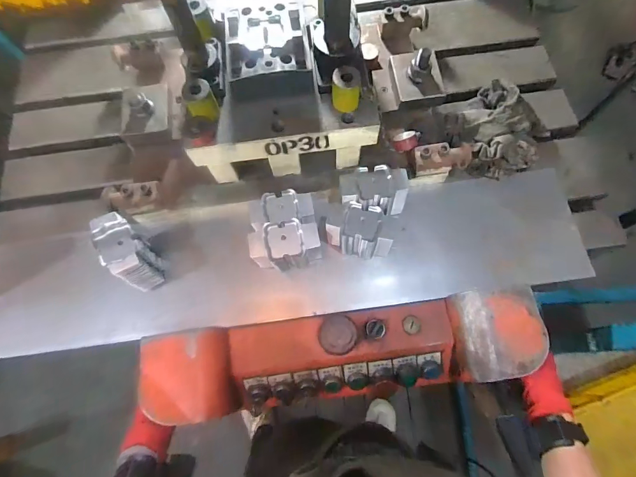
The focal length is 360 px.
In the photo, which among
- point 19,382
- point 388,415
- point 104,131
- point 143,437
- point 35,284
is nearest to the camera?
point 143,437

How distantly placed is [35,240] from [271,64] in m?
0.479

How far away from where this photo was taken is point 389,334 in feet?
1.871

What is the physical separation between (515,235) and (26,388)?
1977 millimetres

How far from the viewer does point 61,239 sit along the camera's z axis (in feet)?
2.008

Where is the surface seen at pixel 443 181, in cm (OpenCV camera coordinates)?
(22.2, -10.1, 63.5)

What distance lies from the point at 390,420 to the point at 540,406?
2.643ft

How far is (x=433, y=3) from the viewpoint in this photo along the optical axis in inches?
31.58

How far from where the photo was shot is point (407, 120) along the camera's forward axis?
25.97 inches

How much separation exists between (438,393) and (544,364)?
840mm

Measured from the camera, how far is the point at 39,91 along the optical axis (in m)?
0.756

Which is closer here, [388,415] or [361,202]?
[361,202]

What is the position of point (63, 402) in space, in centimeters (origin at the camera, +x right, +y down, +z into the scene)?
(-115.4, 74.4, 162.5)

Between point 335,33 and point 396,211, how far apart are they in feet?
0.931

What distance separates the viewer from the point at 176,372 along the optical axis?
0.524 metres

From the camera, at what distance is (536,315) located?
524 millimetres

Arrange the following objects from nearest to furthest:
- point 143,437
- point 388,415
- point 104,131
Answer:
point 143,437 → point 104,131 → point 388,415

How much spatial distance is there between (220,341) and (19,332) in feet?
0.987

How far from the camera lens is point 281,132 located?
52.8 cm

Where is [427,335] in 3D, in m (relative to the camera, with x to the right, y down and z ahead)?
(0.175, 0.153, 0.569)

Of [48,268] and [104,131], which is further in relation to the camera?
[104,131]

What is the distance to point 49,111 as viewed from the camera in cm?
67.3

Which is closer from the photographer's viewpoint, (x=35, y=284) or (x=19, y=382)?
(x=35, y=284)
